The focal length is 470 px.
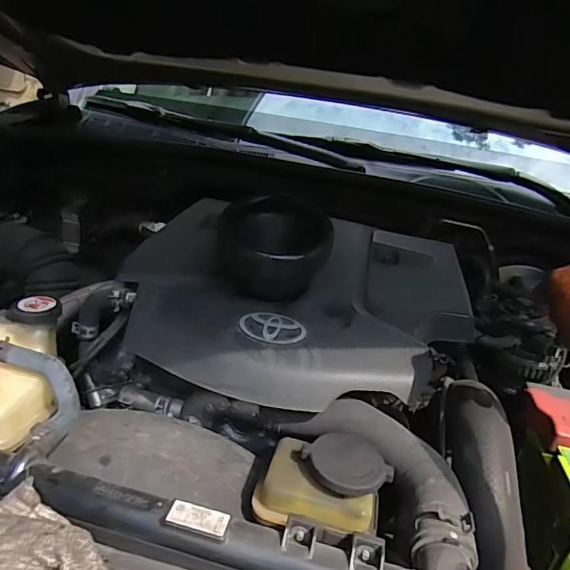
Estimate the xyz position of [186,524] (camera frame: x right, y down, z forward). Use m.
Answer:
(-0.073, 0.177, 0.346)

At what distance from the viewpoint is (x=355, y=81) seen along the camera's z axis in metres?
0.88

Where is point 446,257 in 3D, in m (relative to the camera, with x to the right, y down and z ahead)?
(0.261, -0.044, 0.760)

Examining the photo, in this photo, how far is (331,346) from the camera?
51.4 cm

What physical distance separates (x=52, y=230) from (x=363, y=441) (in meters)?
1.13

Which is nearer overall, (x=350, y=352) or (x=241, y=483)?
(x=241, y=483)

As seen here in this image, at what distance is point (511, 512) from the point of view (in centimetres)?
43.8

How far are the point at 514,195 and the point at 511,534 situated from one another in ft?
2.59

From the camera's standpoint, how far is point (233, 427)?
618 millimetres

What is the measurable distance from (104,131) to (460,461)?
1095 mm

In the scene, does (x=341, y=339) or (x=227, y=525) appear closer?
(x=227, y=525)

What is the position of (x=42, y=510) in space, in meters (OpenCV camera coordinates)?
(-0.182, 0.170, 0.352)

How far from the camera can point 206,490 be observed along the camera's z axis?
16.46 inches

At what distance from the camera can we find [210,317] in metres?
0.52

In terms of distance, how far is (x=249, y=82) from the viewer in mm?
959

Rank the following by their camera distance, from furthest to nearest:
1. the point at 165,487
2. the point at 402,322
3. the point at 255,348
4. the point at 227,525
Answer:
the point at 402,322 > the point at 255,348 > the point at 165,487 > the point at 227,525

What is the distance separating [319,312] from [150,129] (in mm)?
814

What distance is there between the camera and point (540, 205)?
101.8 centimetres

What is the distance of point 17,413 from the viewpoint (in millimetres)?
442

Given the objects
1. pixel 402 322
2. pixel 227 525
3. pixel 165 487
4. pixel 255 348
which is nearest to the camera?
pixel 227 525

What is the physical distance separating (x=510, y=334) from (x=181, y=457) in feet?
1.71

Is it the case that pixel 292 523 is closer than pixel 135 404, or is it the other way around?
pixel 292 523

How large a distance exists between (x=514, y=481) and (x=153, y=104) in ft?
3.64
